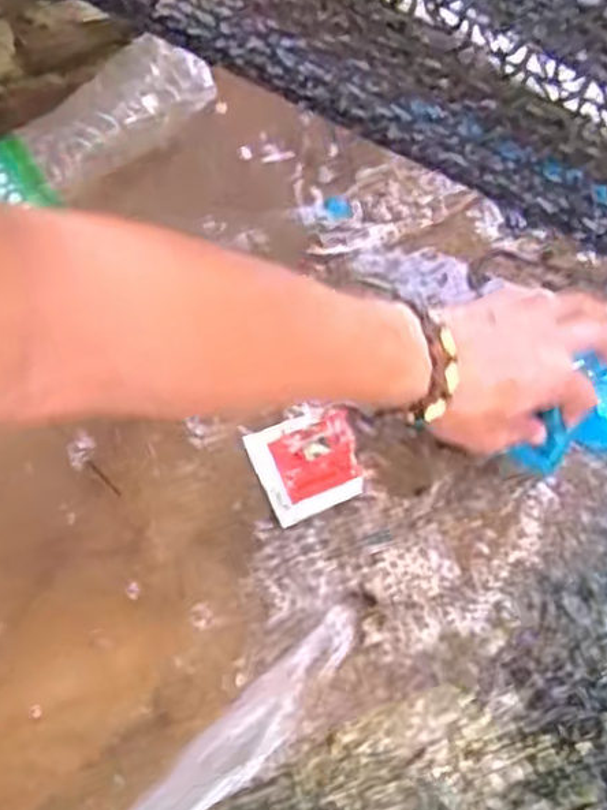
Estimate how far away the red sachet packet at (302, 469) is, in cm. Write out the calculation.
Endpoints: (258, 482), (355, 440)
Actual span ≈ 6.8 cm
Apparent span = √((355 − 258)² + (482 − 440)²) = 106 px
Focal length ≈ 920 px
Distance from the camera = focal length × actual span ÷ apparent span = 920 × 6.8 ÷ 106 = 59.0 cm
